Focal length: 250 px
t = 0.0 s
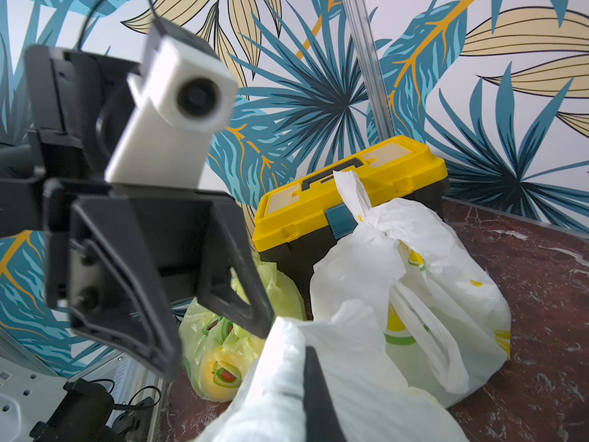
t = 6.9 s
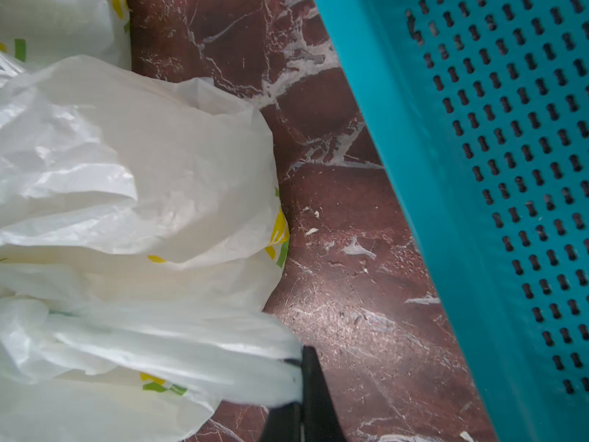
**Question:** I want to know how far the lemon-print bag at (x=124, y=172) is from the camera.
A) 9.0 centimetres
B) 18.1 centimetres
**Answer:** A

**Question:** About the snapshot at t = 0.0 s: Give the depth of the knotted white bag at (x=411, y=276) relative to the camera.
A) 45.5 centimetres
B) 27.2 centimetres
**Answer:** B

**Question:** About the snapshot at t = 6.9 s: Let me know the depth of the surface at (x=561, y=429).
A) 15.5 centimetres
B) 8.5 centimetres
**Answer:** A

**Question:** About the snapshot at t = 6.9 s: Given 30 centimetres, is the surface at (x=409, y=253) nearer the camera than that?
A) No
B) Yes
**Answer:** B

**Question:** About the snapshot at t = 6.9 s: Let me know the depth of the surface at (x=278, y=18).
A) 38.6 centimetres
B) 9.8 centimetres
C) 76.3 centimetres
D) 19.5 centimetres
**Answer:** D

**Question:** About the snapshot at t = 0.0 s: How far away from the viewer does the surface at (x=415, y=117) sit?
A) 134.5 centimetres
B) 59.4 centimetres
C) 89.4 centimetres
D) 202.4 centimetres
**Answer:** B

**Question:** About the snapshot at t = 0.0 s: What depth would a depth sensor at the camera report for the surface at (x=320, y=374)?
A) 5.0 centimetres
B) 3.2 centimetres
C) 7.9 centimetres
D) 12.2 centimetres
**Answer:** C

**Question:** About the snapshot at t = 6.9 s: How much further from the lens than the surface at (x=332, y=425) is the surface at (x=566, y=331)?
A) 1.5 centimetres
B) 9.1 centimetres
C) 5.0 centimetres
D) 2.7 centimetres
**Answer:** B

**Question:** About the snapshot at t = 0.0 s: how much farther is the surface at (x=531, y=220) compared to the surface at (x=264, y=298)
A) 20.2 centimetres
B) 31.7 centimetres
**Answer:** B

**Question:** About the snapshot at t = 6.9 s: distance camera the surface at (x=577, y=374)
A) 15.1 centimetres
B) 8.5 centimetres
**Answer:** A

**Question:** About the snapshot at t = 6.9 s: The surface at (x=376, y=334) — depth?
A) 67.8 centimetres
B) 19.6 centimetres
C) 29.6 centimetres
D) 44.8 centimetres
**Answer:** B

